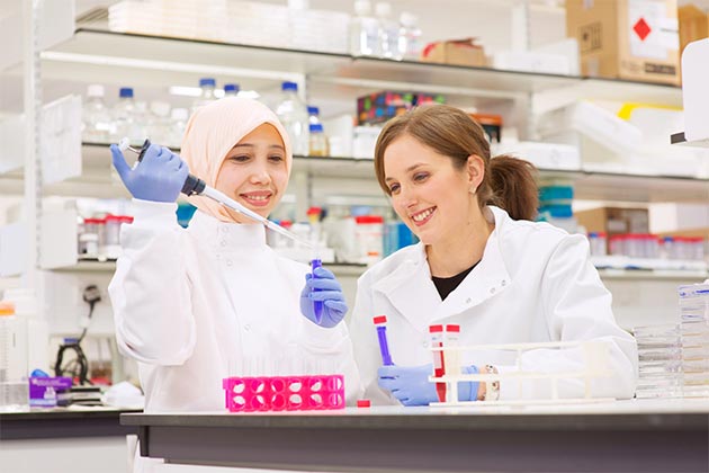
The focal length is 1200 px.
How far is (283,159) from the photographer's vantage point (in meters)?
2.79

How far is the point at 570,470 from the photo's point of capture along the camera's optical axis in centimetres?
150

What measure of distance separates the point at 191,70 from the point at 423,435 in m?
3.37

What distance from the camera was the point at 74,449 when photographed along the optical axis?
143 inches

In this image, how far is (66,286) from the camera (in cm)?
441

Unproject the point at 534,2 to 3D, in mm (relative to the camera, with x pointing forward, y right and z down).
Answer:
(6309, 946, -1231)

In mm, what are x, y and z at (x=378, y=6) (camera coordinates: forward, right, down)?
(4844, 98, -932)

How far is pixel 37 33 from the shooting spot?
14.3ft

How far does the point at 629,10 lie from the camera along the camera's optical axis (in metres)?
5.52

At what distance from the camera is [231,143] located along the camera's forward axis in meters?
2.65

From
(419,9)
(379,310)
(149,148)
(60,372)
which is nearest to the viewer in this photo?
(149,148)

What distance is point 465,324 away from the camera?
2.69m

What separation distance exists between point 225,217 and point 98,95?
1847 millimetres

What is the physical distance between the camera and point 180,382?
2.56 meters

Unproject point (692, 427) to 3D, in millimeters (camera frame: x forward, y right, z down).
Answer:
(1368, 387, 218)

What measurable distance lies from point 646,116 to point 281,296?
3.29 m

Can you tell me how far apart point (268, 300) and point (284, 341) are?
0.11 meters

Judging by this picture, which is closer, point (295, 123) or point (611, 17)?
point (295, 123)

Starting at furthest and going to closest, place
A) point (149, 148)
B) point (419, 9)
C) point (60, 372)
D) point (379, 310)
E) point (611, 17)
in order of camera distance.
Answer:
point (419, 9)
point (611, 17)
point (60, 372)
point (379, 310)
point (149, 148)

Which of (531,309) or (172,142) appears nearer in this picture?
(531,309)

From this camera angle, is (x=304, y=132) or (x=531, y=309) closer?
(x=531, y=309)

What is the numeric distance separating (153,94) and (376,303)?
6156 millimetres

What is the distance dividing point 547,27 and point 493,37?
0.39m
